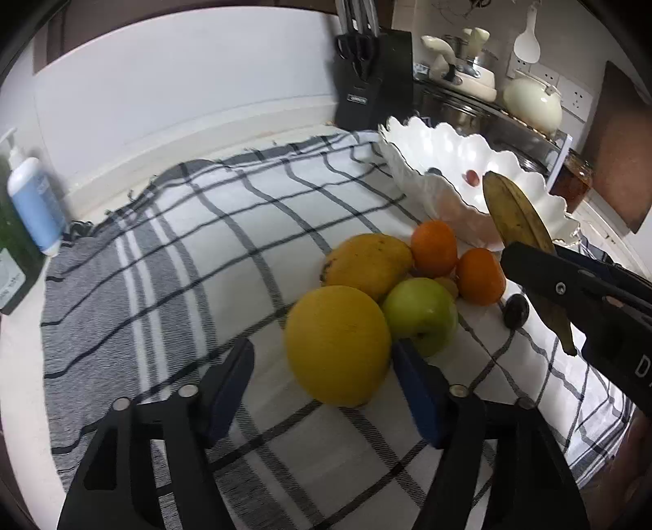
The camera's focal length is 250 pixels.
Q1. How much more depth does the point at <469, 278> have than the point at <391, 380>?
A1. Around 2 cm deeper.

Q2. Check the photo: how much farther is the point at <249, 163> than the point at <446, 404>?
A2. Close to 23 cm.

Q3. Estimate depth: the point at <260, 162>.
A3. 30 cm.

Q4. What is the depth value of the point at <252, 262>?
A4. 19 cm, roughly.

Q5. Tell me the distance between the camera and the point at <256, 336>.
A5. I'd estimate 15 cm.

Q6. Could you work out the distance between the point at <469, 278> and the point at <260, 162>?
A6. Roughly 28 cm in a straight line.

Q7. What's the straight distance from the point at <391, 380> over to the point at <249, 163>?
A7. Around 30 cm, point to point.

